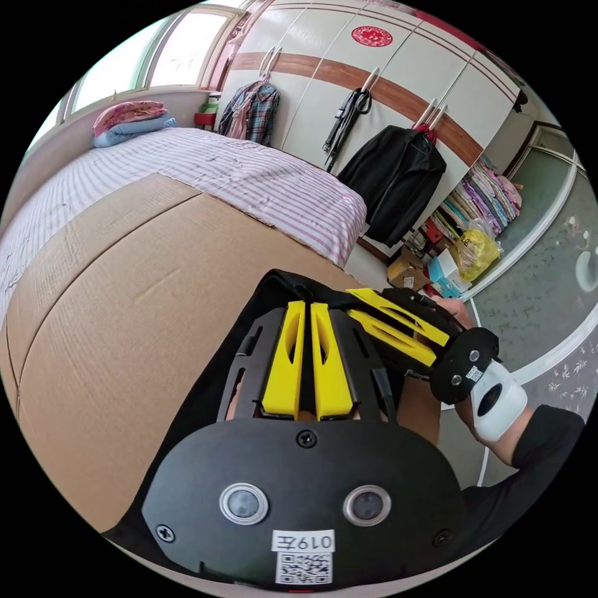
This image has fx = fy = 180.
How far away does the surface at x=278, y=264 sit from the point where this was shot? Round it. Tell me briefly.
Close to 0.4 m.
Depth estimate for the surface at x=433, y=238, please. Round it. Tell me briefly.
Roughly 1.9 m.
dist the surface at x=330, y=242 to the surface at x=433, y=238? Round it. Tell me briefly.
I get 2.3 m.
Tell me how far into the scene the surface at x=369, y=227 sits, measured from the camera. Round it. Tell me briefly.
Estimated at 1.9 m.
